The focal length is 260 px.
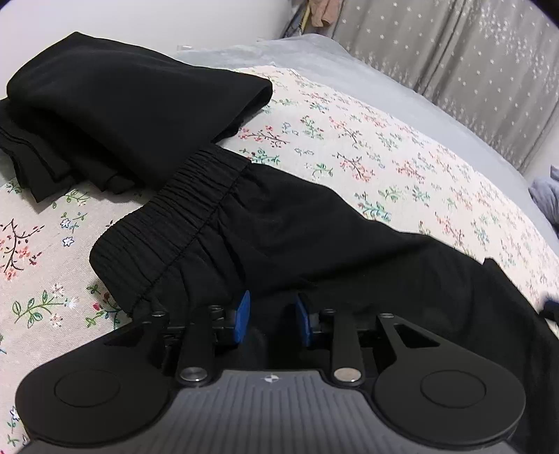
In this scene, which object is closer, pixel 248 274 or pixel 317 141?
pixel 248 274

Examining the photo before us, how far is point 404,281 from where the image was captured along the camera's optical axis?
0.579 feet

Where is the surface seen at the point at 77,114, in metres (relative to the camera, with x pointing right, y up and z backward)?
(-0.169, 0.108, -0.164)

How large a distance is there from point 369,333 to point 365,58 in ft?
7.681

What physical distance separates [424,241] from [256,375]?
19.8cm

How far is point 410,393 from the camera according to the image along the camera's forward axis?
0.050 metres

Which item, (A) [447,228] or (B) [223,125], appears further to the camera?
(A) [447,228]

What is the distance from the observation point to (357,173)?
31.5 centimetres

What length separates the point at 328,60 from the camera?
77.9 centimetres

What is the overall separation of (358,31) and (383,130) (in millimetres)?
1956

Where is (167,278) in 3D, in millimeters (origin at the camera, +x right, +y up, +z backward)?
(-60, -23, -142)

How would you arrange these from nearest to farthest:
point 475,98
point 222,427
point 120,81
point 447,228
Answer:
1. point 222,427
2. point 120,81
3. point 447,228
4. point 475,98

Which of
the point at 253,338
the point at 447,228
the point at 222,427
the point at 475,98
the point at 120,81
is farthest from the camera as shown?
the point at 475,98

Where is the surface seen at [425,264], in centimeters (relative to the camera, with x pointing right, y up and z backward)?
(13.0, -2.2, -19.2)

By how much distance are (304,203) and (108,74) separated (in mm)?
230

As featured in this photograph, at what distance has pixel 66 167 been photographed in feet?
0.617

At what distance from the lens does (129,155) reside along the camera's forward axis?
188mm

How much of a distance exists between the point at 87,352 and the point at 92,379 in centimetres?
1.3

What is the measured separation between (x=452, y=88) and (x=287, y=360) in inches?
94.14

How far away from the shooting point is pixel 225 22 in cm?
119.7

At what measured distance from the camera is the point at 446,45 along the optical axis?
1274 millimetres

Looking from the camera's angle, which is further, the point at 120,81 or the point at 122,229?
the point at 120,81

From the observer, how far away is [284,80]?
0.450m
